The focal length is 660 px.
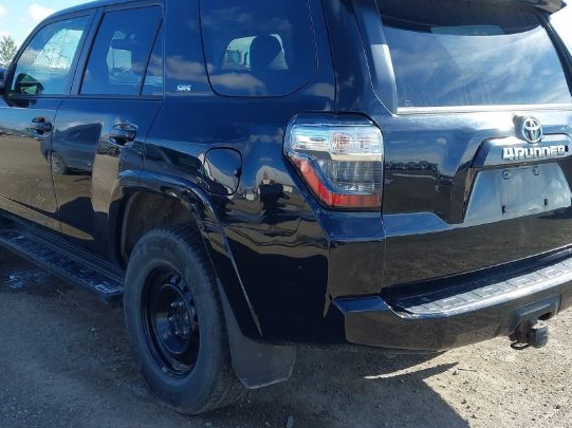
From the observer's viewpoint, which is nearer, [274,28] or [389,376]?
[274,28]

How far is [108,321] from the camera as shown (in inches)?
173

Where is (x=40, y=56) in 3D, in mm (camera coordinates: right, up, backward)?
(-1699, 1092, -4586)

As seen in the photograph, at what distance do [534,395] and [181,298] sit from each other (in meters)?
1.92

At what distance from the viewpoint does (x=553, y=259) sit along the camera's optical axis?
3108 mm

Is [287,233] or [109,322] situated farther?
[109,322]

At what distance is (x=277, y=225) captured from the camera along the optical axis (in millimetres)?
2503

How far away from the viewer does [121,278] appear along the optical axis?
3729 millimetres

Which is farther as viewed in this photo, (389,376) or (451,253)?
(389,376)

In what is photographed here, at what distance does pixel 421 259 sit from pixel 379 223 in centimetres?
26

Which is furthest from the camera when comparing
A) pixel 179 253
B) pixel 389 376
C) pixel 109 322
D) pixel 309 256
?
pixel 109 322

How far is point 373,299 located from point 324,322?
207mm

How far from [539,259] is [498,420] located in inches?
33.5

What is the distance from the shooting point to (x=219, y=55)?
9.94ft

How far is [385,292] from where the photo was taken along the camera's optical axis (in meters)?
2.51

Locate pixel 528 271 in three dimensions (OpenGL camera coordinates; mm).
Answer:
(1077, -253, -2947)

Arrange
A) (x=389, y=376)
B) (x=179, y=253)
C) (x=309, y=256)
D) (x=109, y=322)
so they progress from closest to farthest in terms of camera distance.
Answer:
(x=309, y=256) → (x=179, y=253) → (x=389, y=376) → (x=109, y=322)

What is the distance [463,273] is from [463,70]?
2.82ft

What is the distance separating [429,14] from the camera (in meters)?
2.79

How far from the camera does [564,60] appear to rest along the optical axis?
3.35 meters

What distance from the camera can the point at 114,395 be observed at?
3439 mm

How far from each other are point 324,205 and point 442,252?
21.4 inches

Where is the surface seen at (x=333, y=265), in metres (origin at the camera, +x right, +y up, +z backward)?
(0.17, -0.19, -2.40)
